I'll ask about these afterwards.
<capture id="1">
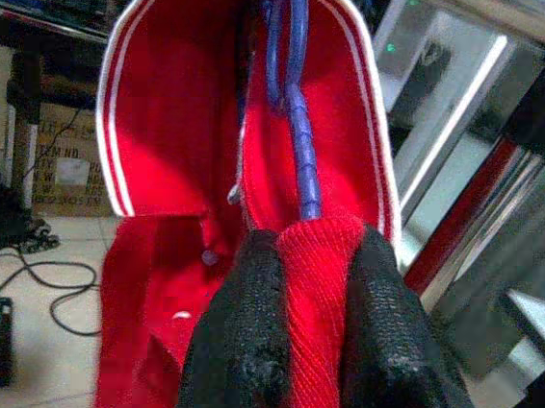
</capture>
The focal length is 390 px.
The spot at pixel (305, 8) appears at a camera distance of 11.5 centimetres.
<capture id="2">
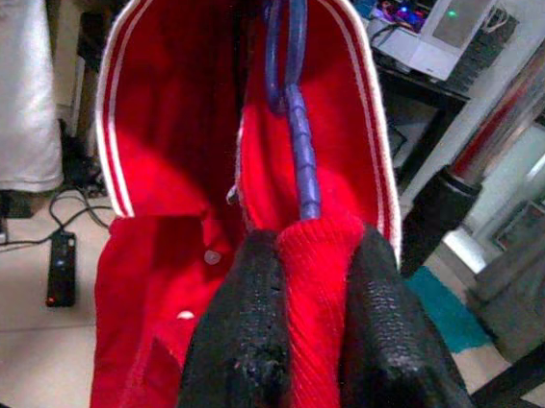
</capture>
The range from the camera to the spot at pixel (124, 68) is 17.3 centimetres.
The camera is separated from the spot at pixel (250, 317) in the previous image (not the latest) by 6.1 centimetres.
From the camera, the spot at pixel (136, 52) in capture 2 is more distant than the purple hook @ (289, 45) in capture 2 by 5.8 centimetres.
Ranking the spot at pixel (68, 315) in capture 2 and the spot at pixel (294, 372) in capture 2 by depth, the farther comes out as the spot at pixel (68, 315) in capture 2.
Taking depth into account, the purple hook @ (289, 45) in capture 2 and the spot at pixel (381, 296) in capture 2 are 8.0 centimetres apart.
